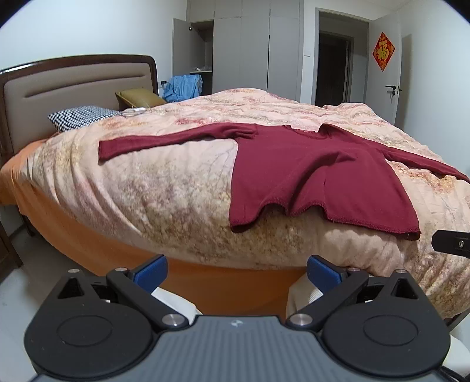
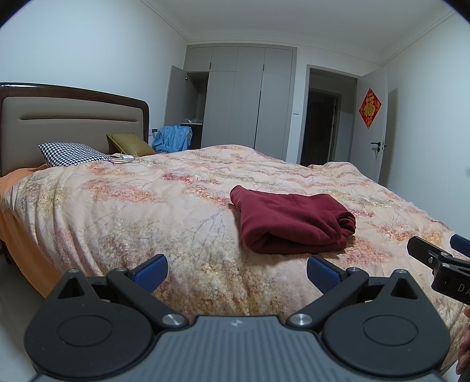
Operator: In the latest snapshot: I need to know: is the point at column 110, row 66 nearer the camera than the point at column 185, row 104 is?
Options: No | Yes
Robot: Yes
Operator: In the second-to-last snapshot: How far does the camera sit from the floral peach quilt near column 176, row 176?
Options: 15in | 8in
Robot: 15in
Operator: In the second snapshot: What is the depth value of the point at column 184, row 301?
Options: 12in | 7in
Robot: 12in
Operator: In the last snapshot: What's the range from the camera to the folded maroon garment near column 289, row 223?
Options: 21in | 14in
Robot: 14in
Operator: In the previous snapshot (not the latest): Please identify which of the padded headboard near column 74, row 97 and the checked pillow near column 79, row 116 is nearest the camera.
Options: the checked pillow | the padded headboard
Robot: the checked pillow
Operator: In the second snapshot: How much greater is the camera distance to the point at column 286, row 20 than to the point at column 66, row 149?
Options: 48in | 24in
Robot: 48in
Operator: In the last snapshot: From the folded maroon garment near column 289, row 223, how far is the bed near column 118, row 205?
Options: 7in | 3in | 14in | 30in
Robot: 14in
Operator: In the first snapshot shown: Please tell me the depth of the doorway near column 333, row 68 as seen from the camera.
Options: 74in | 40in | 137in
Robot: 137in
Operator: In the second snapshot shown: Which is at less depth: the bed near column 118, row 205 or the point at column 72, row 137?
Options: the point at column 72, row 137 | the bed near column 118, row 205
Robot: the bed near column 118, row 205
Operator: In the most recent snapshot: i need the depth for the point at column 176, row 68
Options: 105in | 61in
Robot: 105in
